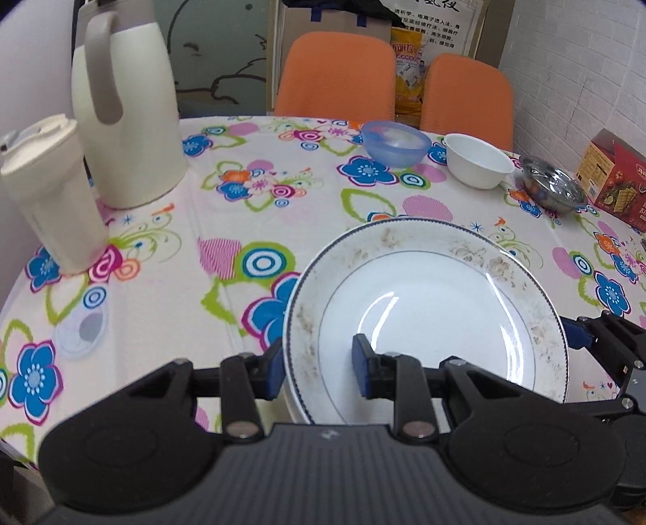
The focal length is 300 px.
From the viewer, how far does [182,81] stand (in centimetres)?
117.5

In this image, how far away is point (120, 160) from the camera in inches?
9.70

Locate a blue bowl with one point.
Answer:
(396, 143)

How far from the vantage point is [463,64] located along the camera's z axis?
768 mm

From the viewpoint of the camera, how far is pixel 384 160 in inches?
14.80

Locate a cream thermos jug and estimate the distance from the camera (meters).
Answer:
(125, 109), 0.211 meters

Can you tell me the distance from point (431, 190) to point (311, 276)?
0.920 ft

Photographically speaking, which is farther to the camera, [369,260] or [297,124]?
[297,124]

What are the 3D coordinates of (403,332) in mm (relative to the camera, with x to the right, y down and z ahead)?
(39, 36, 165)

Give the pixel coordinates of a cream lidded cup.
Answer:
[53,190]

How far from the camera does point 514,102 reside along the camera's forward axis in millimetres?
995

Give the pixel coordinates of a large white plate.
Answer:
(428,307)

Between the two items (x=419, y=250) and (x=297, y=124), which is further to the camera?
(x=297, y=124)

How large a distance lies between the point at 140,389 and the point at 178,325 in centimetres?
15.1

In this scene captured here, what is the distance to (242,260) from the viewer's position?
25.8 centimetres

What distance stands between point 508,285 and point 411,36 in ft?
4.310

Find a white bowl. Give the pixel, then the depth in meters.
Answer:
(479, 166), 0.346 meters

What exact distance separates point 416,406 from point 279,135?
45.4 cm

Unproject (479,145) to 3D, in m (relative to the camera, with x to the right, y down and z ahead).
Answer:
(0.234, -0.197, 0.416)

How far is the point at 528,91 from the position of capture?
2.908ft

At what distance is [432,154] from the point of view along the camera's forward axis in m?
0.446

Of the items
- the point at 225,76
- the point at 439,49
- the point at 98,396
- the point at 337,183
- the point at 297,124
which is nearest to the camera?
the point at 98,396

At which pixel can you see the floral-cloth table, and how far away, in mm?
(170, 291), 227 mm
